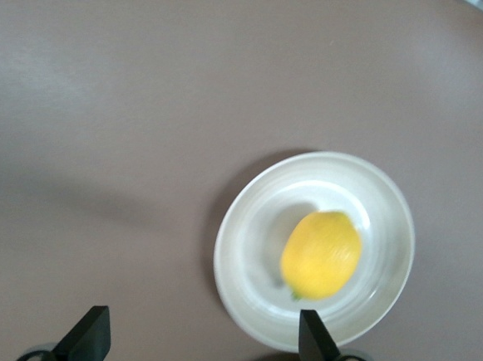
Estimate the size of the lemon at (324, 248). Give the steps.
True size ≈ 8.5 cm
Endpoints: (300, 298), (343, 212)
Apparent size = √((343 - 300)² + (298 - 212)²) = 96 px
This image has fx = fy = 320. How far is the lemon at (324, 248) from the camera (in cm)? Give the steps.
Depth = focal length · true size / apparent size = 320 · 8.5 / 96 = 28.3 cm
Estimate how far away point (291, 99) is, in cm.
30.6
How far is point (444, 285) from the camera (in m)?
0.360
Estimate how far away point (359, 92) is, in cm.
31.3
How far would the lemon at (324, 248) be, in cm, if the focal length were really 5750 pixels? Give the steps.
Depth = focal length · true size / apparent size = 5750 · 8.5 / 96 = 509.1 cm
